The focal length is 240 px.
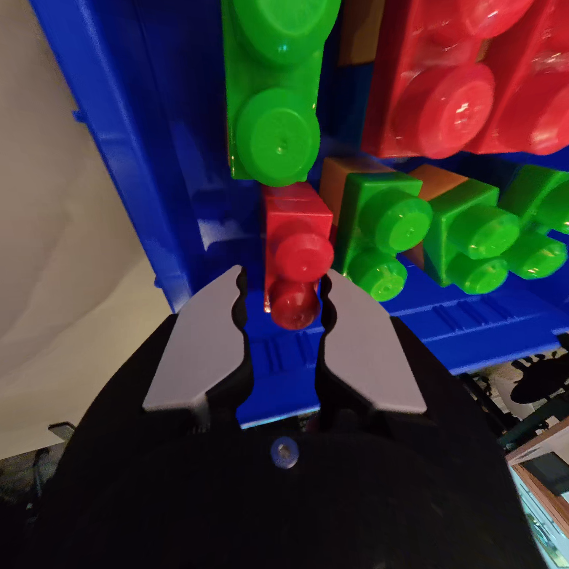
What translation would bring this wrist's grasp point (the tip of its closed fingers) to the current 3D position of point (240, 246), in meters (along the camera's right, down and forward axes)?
(-0.033, -0.021, 0.033)

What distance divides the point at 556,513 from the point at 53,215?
4.530 meters

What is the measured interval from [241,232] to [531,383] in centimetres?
269.7

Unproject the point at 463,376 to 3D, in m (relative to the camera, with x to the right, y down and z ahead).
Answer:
(1.800, 0.922, 2.399)

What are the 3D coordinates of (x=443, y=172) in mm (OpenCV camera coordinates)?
(102, -72, 153)

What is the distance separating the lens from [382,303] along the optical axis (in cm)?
19.5

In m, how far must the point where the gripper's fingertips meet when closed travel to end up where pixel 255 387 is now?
0.075

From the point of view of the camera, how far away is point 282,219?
10.9 centimetres

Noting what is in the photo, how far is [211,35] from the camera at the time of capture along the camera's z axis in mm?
109

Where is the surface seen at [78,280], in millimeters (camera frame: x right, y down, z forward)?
(-145, -3, 168)

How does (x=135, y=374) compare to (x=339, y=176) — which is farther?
(x=339, y=176)

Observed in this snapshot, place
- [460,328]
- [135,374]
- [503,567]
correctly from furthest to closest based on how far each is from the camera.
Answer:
[460,328]
[135,374]
[503,567]

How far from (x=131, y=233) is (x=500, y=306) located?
0.927ft

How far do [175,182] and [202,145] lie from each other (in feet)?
0.094

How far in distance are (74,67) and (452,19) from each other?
11.4 cm

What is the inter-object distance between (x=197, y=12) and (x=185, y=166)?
2.52 inches

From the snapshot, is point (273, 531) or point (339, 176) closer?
point (273, 531)

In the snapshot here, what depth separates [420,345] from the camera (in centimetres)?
8.0

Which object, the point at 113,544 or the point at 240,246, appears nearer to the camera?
the point at 113,544

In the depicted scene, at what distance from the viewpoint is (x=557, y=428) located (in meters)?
1.366

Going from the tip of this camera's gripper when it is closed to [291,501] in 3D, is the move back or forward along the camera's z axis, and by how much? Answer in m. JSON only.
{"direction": "back", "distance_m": 0.102}

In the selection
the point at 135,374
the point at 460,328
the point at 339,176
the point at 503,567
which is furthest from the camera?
the point at 460,328

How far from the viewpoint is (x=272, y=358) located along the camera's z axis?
16.3 cm

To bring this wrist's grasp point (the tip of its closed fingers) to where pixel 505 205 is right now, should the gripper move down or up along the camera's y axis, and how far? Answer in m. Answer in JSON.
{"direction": "up", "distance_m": 0.043}

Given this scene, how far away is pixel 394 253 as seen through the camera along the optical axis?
0.125 meters

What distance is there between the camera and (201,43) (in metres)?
0.109

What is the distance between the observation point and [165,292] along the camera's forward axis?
0.131 m
